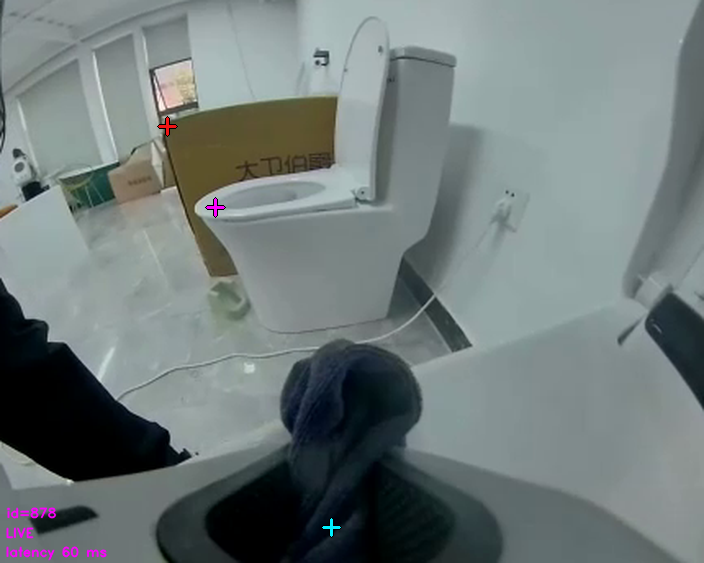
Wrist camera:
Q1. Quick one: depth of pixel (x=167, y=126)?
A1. It's 24.5 inches away.

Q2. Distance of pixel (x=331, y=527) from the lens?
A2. I'd estimate 2.5 inches.

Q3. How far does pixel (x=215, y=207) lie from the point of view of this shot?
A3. 21.7 inches or so.

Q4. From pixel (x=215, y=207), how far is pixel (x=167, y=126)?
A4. Somewhere around 16.4 inches.

